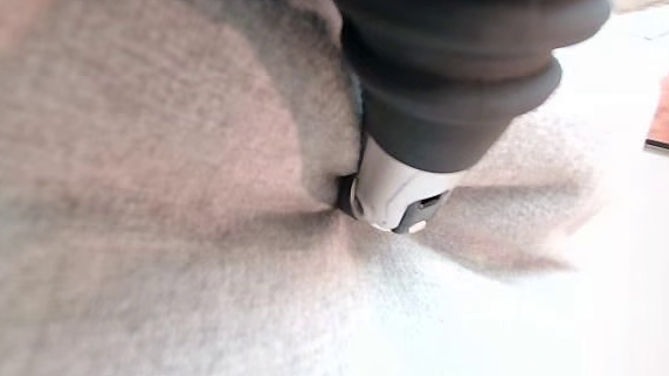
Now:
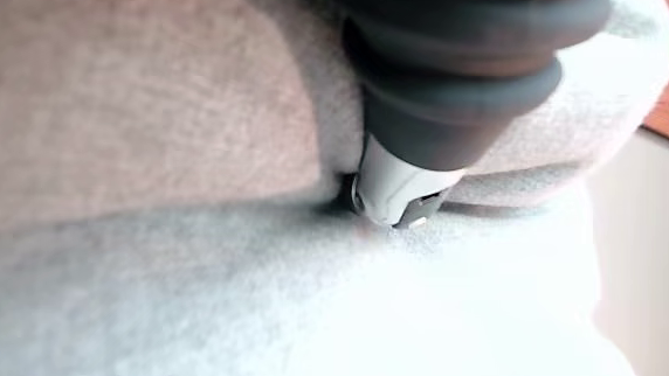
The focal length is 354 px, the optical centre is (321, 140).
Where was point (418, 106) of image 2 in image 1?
on the gripper
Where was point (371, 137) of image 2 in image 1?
moved
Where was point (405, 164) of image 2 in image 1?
moved
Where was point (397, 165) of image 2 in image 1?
moved
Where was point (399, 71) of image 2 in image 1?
on the gripper
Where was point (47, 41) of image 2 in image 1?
out of view
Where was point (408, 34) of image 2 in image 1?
on the gripper
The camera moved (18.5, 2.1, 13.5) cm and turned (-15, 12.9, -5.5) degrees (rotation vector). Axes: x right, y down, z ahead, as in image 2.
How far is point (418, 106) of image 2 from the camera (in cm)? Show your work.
In image 1: it moves with the camera, so can't triangulate
Estimated depth ≈ 7.1 cm
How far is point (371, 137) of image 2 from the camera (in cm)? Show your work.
In image 1: it moved, so can't triangulate
Estimated depth ≈ 8.2 cm
